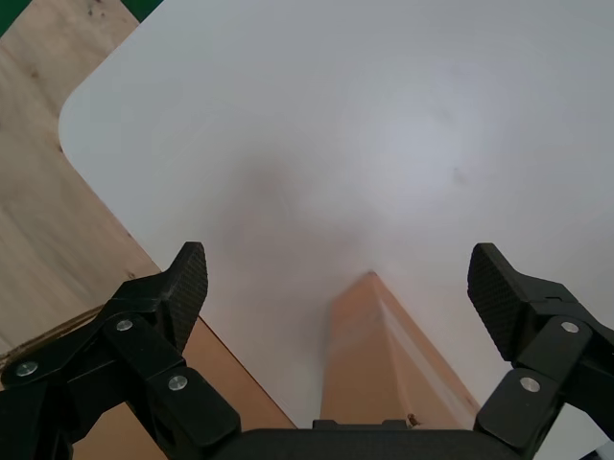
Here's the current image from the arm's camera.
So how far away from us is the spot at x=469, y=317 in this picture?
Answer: 40.2 centimetres
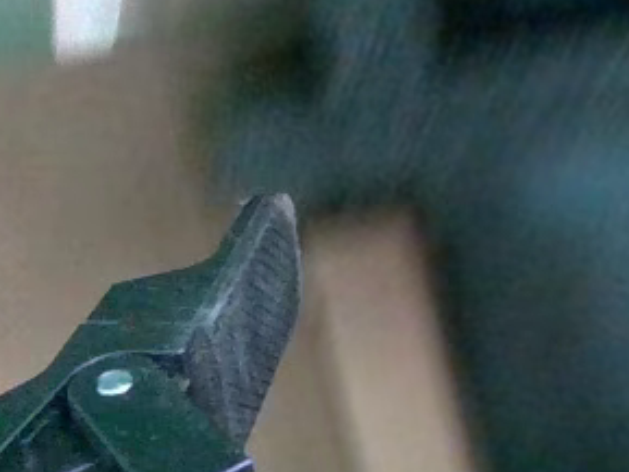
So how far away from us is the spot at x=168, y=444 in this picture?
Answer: 10.4 centimetres
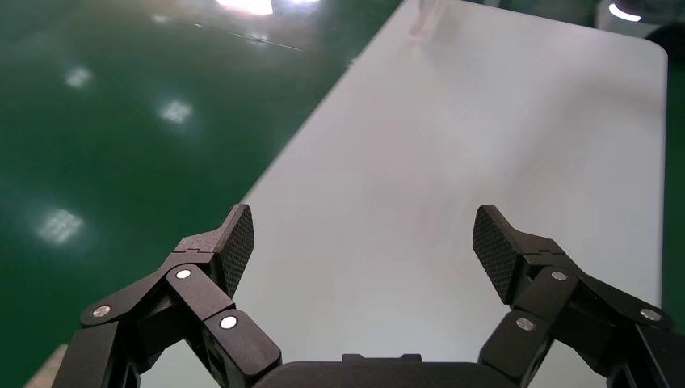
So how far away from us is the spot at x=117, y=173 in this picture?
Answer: 53.9 centimetres
